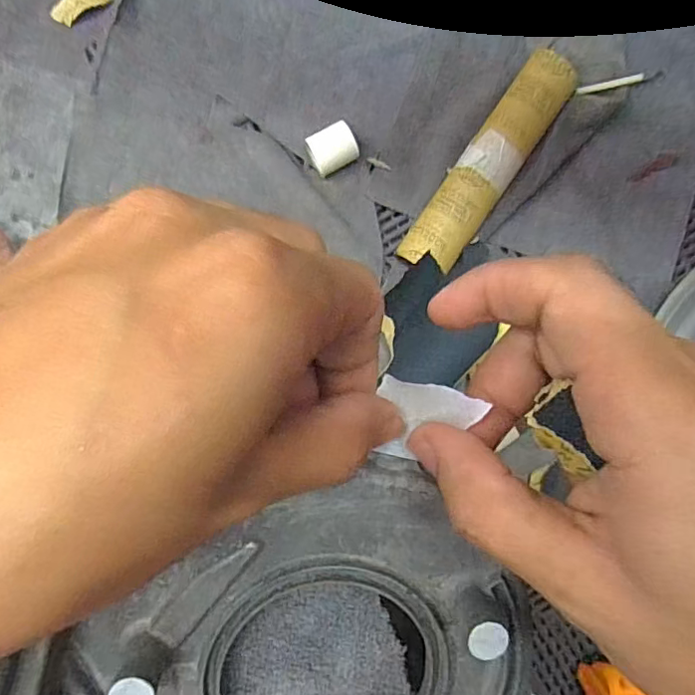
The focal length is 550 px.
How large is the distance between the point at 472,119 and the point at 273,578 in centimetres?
63.0

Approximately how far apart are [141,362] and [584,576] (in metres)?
0.107

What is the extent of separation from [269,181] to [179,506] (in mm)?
612

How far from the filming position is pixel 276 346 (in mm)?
100

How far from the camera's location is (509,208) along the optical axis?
67.3 centimetres

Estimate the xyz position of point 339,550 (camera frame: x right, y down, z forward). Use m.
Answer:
(-0.003, 0.062, 0.170)

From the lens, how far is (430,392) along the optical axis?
0.164 m

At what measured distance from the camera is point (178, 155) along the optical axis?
65.0cm

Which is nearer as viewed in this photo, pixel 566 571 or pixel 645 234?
pixel 566 571

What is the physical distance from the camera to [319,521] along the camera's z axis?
16.8 cm

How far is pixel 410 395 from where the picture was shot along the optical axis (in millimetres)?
166

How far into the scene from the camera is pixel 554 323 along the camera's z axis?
0.129m

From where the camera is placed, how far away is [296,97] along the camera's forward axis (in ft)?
2.178

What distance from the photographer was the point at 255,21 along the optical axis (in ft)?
2.151

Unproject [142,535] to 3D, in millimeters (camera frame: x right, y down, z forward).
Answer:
(-35, 32, 94)

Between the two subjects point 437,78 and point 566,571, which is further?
point 437,78

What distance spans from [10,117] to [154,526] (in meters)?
0.711

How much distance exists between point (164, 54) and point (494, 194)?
41.5cm

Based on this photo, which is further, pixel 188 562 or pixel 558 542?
pixel 188 562

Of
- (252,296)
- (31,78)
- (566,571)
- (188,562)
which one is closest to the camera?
(252,296)

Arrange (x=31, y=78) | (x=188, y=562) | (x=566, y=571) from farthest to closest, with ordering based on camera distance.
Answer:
(x=31, y=78), (x=188, y=562), (x=566, y=571)

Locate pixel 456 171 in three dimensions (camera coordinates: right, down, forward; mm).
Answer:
(125, -202, 638)

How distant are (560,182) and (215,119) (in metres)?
0.427
